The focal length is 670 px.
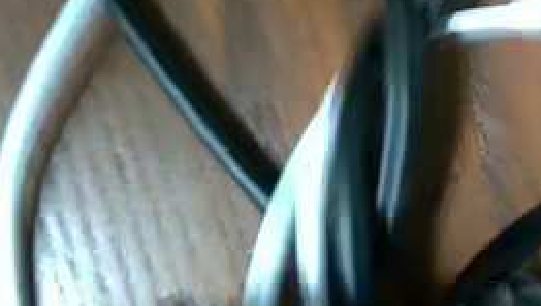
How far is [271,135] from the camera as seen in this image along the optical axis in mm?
104

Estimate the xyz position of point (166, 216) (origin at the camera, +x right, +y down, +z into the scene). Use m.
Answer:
(-0.015, 0.010, 0.106)

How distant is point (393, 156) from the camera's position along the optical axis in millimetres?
98

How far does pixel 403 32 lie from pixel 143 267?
0.175 ft

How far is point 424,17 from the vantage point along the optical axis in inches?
3.92

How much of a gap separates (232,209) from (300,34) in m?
0.03

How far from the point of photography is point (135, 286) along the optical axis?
0.11m

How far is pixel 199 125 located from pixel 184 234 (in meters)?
0.02

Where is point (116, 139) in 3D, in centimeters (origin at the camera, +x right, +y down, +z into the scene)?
(-2.3, -0.2, 10.7)

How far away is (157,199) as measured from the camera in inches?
4.16

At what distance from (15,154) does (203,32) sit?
0.114 ft

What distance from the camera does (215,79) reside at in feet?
0.34

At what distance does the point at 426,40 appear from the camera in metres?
0.10

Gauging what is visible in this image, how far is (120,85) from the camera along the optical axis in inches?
4.21

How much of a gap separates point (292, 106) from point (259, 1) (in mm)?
17

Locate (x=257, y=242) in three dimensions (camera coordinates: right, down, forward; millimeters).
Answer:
(-2, 14, 103)

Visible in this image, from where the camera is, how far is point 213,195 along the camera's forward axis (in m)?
0.10

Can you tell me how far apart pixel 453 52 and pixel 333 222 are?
32 millimetres
